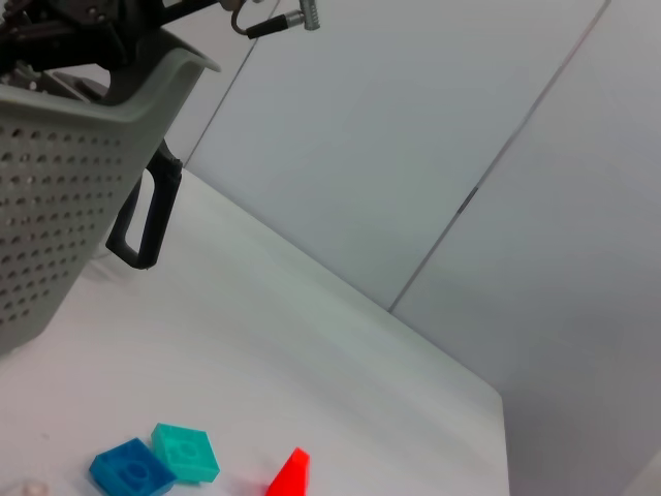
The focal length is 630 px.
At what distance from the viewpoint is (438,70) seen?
877 mm

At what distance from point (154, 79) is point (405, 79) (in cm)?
65.1

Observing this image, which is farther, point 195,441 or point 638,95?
point 638,95

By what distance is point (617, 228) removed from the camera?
0.830m

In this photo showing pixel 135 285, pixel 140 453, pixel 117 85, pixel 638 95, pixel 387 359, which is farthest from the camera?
pixel 638 95

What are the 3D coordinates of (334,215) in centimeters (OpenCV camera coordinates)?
(1.5, -5.5, 93.1)

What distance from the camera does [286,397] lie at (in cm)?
49.6

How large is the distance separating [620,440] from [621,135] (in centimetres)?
40.3

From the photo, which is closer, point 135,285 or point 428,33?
point 135,285

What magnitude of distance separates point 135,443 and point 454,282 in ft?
2.076

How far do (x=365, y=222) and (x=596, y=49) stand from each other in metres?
0.379

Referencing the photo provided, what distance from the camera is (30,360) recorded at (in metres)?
0.357

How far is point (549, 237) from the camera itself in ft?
2.797

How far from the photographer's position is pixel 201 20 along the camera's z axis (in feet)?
3.143

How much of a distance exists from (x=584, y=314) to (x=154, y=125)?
0.699 metres

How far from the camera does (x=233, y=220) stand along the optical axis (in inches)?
33.91

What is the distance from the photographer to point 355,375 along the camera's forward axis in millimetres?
621

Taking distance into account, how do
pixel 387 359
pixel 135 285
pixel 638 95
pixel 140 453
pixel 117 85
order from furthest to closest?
pixel 638 95 > pixel 387 359 > pixel 135 285 > pixel 117 85 > pixel 140 453

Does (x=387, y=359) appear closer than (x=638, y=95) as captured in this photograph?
Yes

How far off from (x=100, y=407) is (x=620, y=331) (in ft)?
2.315

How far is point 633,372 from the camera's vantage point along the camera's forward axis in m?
0.836

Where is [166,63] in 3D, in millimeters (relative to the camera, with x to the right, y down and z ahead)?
(-72, -87, 290)

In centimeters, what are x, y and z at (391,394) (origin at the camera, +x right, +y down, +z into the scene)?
(6.9, 14.3, 63.6)
